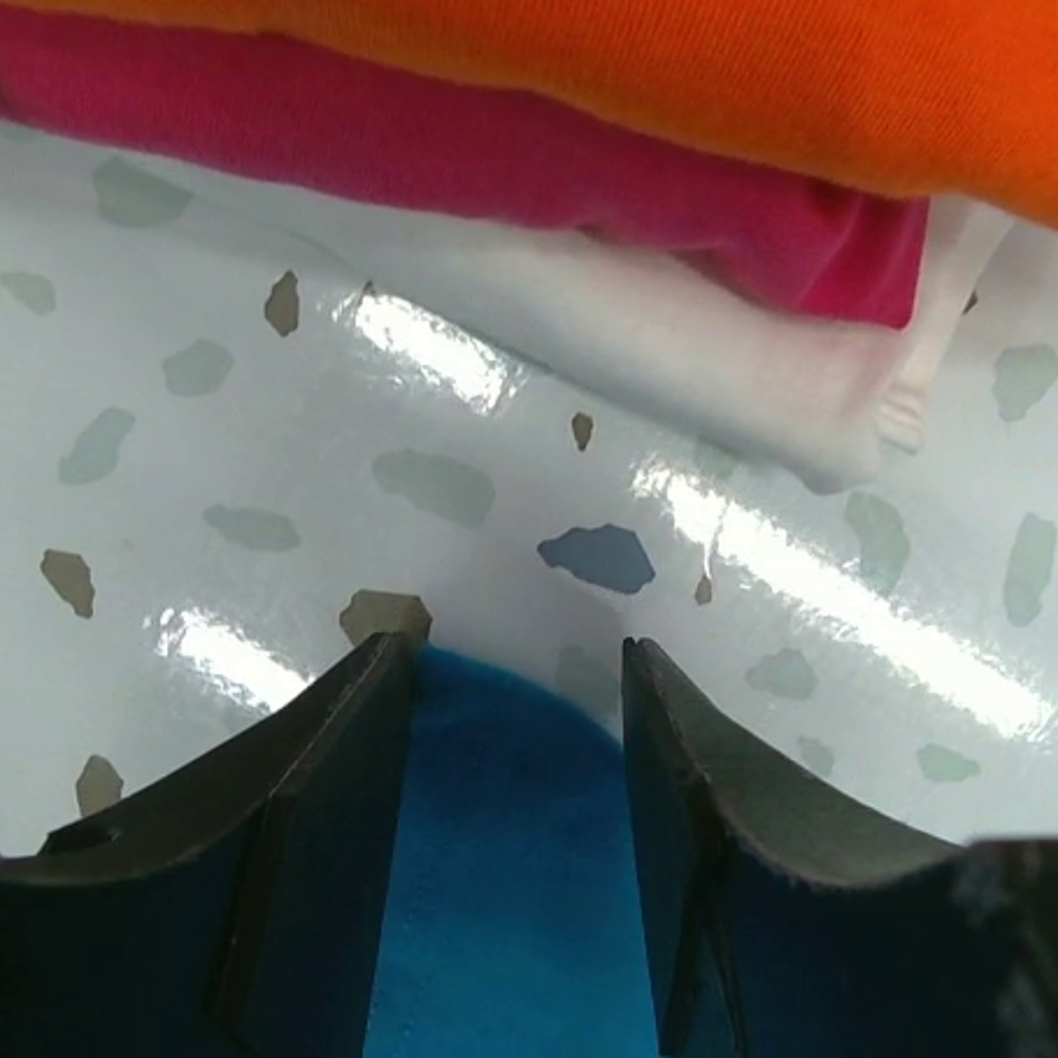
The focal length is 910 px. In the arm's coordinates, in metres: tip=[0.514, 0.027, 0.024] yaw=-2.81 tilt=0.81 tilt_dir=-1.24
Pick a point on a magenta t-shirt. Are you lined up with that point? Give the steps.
Magenta t-shirt: at (389, 138)
Where the gripper would land if lowered vertically: (515, 647)
Error right in the image ≈ -0.011 m
Error up in the image ≈ 0.066 m
Image right, in the arm's axes = (cos(yaw), sin(yaw)) = (cos(-2.81), sin(-2.81)) = (-0.946, -0.326)
Image up, in the arm's axes = (-sin(yaw), cos(yaw)) = (0.326, -0.946)
Move = error right · image right + error up · image up = -0.011 · (-0.946, -0.326) + 0.066 · (0.326, -0.946) = (0.032, -0.059) m
Target = tip + move = (0.514, 0.027) + (0.032, -0.059) = (0.546, -0.032) m
Distance to move = √(0.032² + (-0.059)²) = 0.067 m
Lined up (within 0.02 m)? 0.067 ≥ 0.02, so no
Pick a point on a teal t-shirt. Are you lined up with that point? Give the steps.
Teal t-shirt: at (505, 875)
Where the gripper would land if lowered vertically: (515, 647)
Error right in the image ≈ -0.001 m
Error up in the image ≈ -0.041 m
Image right, in the arm's axes = (cos(yaw), sin(yaw)) = (cos(-2.81), sin(-2.81)) = (-0.946, -0.326)
Image up, in the arm's axes = (-sin(yaw), cos(yaw)) = (0.326, -0.946)
Move = error right · image right + error up · image up = -0.001 · (-0.946, -0.326) + (-0.041) · (0.326, -0.946) = (-0.012, 0.039) m
Target = tip + move = (0.514, 0.027) + (-0.012, 0.039) = (0.502, 0.066) m
Distance to move = √((-0.012)² + 0.039²) = 0.041 m
Lined up (within 0.02 m)? 0.041 ≥ 0.02, so no
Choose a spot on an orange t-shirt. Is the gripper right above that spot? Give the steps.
Orange t-shirt: at (735, 38)
Where the gripper would land if lowered vertically: (515, 647)
Error right in the image ≈ 0.022 m
Error up in the image ≈ 0.065 m
Image right, in the arm's axes = (cos(yaw), sin(yaw)) = (cos(-2.81), sin(-2.81)) = (-0.946, -0.326)
Image up, in the arm's axes = (-sin(yaw), cos(yaw)) = (0.326, -0.946)
Move = error right · image right + error up · image up = 0.022 · (-0.946, -0.326) + 0.065 · (0.326, -0.946) = (0.000, -0.069) m
Target = tip + move = (0.514, 0.027) + (0.000, -0.069) = (0.514, -0.042) m
Distance to move = √(0.000² + (-0.069)²) = 0.069 m
Lined up (within 0.02 m)? 0.069 ≥ 0.02, so no
